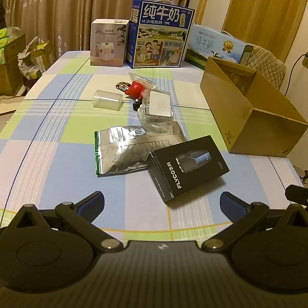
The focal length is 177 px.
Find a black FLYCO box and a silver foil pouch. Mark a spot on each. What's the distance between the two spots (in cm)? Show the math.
Black FLYCO box: at (188, 167), depth ≈ 28.0 cm
Silver foil pouch: at (122, 150), depth ≈ 30.2 cm
Difference across the image ≈ 11.4 cm
Depth difference = 30.2 - 28.0 = 2.2 cm
Total distance = √(difference across the image² + depth difference²) = √(11.4² + 2.2²) = 11.6 cm
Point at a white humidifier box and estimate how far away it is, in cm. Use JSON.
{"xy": [109, 45], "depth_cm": 55.5}
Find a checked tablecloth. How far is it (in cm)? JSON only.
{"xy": [48, 147], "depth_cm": 31.5}
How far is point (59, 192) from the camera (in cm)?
25.8
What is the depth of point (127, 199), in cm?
28.0
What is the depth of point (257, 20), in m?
0.655
